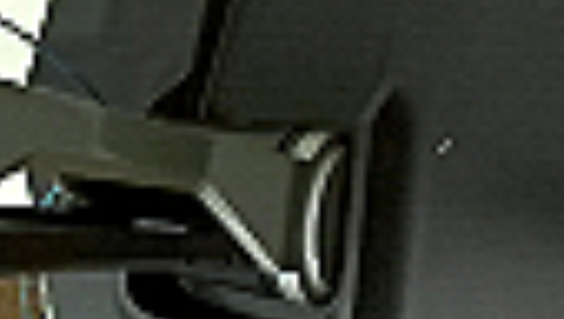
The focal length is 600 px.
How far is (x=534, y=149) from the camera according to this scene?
41.3 centimetres

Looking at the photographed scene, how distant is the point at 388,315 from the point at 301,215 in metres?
0.096

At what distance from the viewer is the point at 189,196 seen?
392 mm

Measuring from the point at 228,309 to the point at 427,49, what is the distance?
28.1 centimetres

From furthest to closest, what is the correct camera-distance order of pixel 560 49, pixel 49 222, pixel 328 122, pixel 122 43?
1. pixel 122 43
2. pixel 328 122
3. pixel 560 49
4. pixel 49 222

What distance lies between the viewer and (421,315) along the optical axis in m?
0.425

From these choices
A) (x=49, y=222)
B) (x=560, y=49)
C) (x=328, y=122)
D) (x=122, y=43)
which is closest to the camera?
(x=49, y=222)

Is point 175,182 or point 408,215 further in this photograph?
point 408,215

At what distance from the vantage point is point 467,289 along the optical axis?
0.417 metres

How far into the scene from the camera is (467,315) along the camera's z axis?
41.5cm

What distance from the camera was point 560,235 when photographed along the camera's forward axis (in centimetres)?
40.0

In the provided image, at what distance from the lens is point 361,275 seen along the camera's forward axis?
433 millimetres

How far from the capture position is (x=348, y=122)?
49.6 centimetres

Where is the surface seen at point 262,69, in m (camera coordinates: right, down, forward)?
(-0.018, -0.084, 0.557)

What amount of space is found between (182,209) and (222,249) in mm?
44

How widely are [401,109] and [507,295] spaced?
14.8cm

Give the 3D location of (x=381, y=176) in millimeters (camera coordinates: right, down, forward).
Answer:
(74, 12, 445)

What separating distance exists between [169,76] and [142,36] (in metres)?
0.063

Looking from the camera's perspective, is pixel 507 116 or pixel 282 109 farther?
pixel 282 109

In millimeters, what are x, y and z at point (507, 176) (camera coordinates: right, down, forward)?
(157, 11, 417)

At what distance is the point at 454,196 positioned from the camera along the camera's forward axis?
42.7 cm

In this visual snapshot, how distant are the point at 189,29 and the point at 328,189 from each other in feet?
0.781

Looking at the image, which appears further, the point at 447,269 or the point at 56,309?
the point at 56,309
